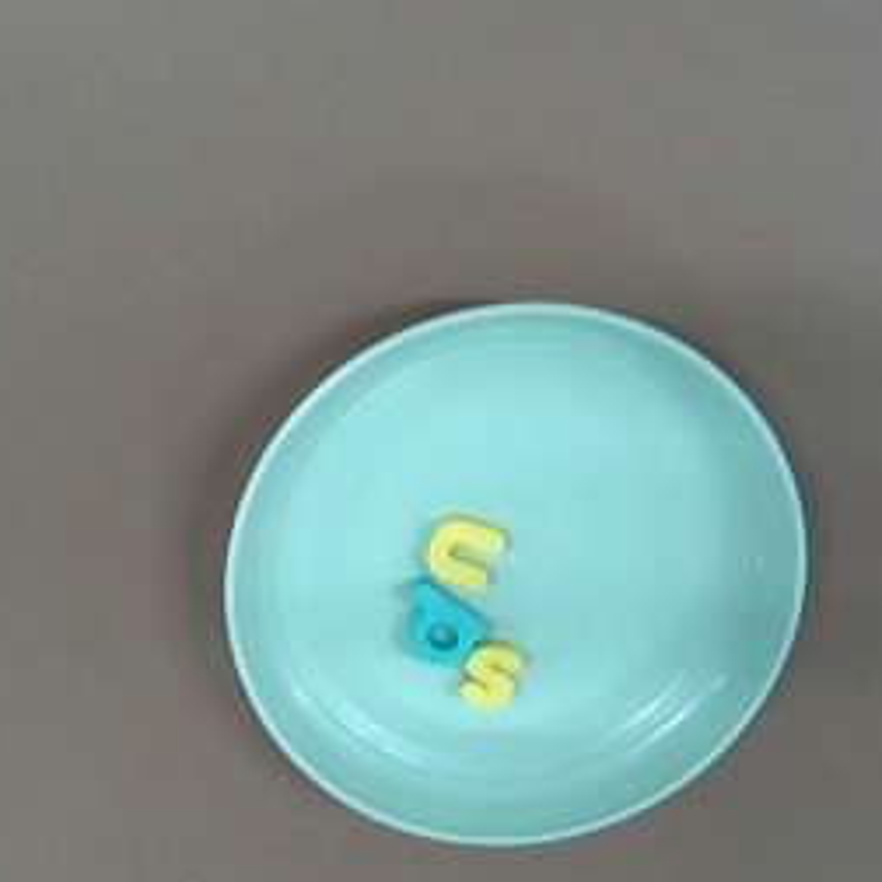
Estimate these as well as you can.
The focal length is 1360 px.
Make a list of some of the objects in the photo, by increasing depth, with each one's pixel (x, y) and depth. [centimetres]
- yellow letter: [449, 565], 46.8 cm
- turquoise plate: [512, 572], 47.9 cm
- yellow letter: [491, 673], 48.5 cm

